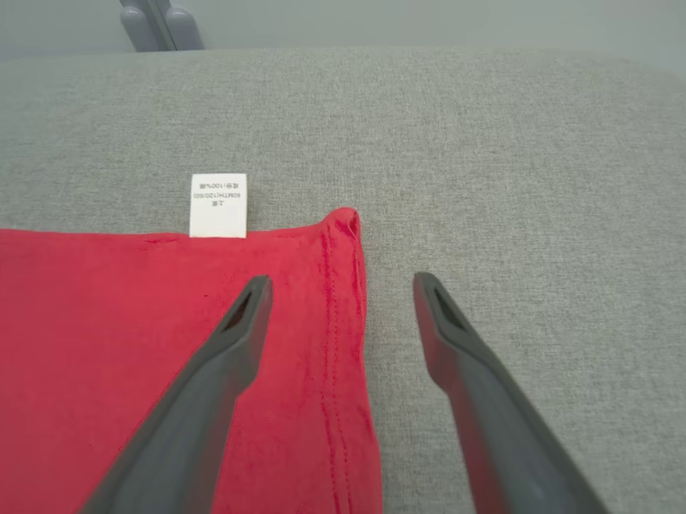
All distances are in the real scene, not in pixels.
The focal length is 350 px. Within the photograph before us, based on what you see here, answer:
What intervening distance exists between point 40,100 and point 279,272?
0.716ft

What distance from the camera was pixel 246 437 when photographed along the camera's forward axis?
13.6cm

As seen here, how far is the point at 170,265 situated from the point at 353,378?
0.098 metres

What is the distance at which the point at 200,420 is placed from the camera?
0.064m

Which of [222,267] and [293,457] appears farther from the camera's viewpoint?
[222,267]

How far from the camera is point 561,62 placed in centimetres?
26.5

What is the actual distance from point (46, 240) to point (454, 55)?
0.923ft

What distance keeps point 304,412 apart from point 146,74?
24.7 cm

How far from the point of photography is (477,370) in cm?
7.2

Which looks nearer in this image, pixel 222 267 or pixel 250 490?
pixel 250 490

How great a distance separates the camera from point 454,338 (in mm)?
80

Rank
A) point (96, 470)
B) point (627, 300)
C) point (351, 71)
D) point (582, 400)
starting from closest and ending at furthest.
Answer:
point (96, 470)
point (582, 400)
point (627, 300)
point (351, 71)

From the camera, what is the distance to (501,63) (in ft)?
0.841

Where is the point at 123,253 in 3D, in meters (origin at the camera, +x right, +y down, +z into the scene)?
(-0.104, -0.001, 0.162)

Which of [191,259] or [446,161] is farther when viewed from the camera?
[446,161]

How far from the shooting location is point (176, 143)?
0.204 meters

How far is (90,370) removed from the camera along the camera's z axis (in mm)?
143

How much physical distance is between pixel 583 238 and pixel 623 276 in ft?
0.085

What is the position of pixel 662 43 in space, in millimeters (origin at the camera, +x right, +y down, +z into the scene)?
(515, -346, 559)

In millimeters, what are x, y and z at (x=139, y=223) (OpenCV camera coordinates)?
(-105, -17, 178)

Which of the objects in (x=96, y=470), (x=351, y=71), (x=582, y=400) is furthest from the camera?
(x=351, y=71)

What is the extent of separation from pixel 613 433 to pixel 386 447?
9.6 centimetres

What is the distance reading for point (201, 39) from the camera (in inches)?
20.71
